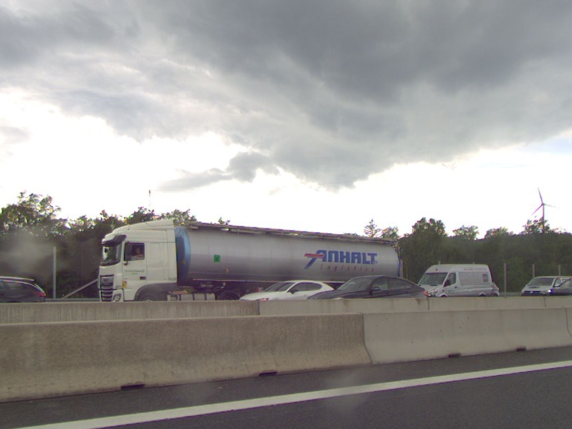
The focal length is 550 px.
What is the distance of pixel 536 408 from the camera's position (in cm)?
622

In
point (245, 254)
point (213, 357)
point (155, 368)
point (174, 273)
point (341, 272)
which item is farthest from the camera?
point (341, 272)

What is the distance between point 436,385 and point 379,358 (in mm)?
1379

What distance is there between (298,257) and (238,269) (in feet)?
11.2

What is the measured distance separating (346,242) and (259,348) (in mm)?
21260

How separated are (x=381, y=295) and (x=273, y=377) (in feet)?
28.1

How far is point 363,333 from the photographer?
891 centimetres

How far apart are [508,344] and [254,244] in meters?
15.1

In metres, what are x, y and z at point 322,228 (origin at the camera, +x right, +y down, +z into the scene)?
(1.76, 0.69, 27.74)

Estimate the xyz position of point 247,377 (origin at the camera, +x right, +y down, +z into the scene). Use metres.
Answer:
(-0.52, 2.11, 7.23)

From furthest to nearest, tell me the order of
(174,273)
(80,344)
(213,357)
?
1. (174,273)
2. (213,357)
3. (80,344)

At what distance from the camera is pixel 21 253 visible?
6210cm

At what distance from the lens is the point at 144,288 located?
21.4m

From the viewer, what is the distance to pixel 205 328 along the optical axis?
23.5 feet

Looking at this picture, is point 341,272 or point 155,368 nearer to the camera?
point 155,368

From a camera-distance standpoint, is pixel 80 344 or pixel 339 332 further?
pixel 339 332

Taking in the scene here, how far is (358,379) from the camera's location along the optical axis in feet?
23.7

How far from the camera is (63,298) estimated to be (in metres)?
10.2

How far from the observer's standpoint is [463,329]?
34.2 ft

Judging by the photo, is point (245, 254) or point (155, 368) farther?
point (245, 254)

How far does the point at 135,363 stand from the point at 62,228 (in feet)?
202

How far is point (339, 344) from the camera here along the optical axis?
854 cm

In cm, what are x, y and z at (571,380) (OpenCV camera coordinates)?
(391, 223, 796)
